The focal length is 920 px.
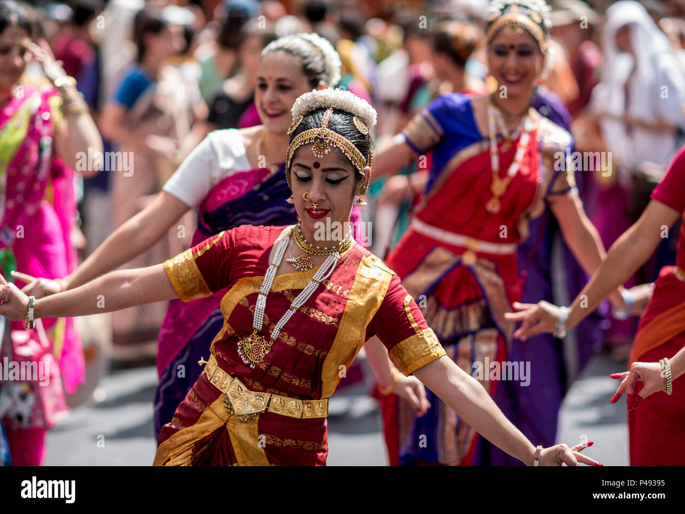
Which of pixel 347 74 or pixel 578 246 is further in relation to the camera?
pixel 347 74

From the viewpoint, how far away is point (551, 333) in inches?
167

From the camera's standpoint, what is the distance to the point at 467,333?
3.89 metres

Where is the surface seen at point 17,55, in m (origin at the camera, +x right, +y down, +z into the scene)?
(-1.36, -0.84, 3.87)

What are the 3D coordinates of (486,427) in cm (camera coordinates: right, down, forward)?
(37, 44, 239)

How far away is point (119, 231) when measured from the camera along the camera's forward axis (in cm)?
314

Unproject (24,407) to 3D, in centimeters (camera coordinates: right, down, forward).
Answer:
(-132, 62, 382)

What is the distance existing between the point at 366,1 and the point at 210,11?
2.83 metres

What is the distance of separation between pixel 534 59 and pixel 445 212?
713 millimetres

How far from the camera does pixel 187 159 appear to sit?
3.31 metres

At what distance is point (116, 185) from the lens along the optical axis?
6.85 m

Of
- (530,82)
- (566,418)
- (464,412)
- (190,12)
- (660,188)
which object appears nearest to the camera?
(464,412)

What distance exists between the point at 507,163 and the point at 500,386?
0.99 m

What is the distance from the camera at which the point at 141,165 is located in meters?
6.67

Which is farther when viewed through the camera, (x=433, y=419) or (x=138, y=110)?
(x=138, y=110)

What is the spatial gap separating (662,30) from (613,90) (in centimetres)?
57

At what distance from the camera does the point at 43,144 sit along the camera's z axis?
3.90m

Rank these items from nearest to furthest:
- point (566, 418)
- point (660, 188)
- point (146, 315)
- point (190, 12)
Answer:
point (660, 188)
point (566, 418)
point (146, 315)
point (190, 12)

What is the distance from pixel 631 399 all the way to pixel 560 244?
5.91 ft

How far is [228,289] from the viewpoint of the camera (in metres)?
2.57

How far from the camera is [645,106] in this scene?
6.46 metres

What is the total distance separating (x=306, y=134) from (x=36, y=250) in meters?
1.92

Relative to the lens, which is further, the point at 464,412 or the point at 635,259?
the point at 635,259
